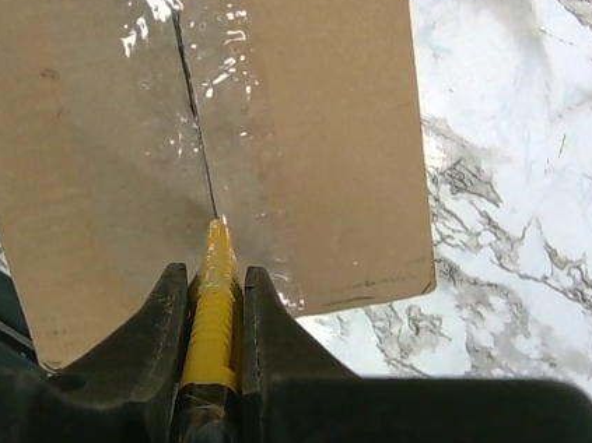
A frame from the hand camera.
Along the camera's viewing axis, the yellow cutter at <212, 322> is 10.8 cm out.
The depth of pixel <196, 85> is 18.7 cm.
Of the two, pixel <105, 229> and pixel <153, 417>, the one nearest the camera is pixel <153, 417>.
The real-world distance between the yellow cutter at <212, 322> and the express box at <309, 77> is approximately 11.3 cm.
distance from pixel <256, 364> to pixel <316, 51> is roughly 13.5 cm
